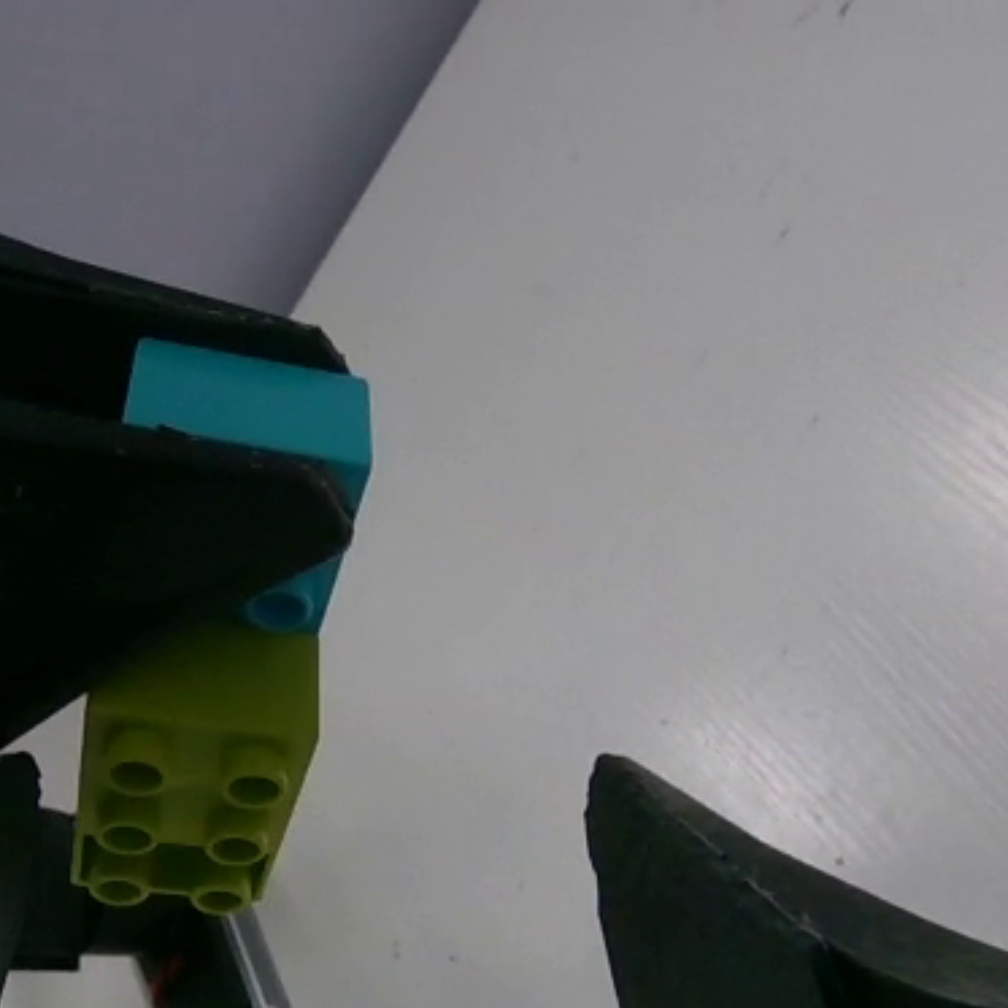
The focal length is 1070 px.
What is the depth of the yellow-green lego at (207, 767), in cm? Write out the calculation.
Actual size ≈ 3.0 cm
Endpoints: (85, 756), (303, 776)
Size in the image = √((303 - 85)² + (776 - 756)²) = 219 px
Distance = focal length · actual size / size in the image = 1070 · 3.0 / 219 = 14.7 cm
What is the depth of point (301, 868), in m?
0.58
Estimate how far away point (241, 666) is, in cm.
14.6
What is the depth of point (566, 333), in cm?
50.8
